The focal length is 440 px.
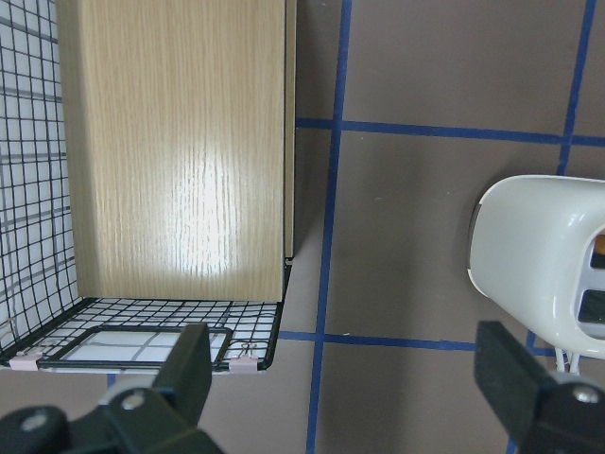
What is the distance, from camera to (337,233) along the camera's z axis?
0.474m

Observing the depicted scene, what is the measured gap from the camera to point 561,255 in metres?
0.318

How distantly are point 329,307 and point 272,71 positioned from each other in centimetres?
25.6

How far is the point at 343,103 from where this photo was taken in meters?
0.460

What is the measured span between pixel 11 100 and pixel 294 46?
259 millimetres

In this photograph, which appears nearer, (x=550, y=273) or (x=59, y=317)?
(x=550, y=273)

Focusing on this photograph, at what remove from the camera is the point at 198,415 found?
0.123 metres

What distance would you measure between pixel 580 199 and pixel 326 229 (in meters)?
0.237

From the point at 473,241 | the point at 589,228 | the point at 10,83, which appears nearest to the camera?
the point at 589,228

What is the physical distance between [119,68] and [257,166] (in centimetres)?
15.5

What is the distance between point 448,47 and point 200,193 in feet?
0.970

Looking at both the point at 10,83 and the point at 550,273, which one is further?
the point at 10,83

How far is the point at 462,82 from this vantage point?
0.458 m

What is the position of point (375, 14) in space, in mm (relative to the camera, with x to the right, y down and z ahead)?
(71, -219, 451)

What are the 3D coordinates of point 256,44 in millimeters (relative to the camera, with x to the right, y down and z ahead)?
(-48, -176, 424)

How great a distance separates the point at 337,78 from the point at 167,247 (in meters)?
0.245

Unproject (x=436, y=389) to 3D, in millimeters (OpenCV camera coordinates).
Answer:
(146, 184, 494)

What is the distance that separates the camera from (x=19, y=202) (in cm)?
38.2

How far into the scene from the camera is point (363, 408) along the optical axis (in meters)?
0.497

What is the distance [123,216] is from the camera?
0.422 meters

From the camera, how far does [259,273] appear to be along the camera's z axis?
0.455 metres

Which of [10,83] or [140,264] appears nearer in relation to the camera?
[10,83]

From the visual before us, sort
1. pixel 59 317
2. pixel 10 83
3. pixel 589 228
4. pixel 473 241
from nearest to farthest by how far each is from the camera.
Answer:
pixel 589 228
pixel 10 83
pixel 59 317
pixel 473 241
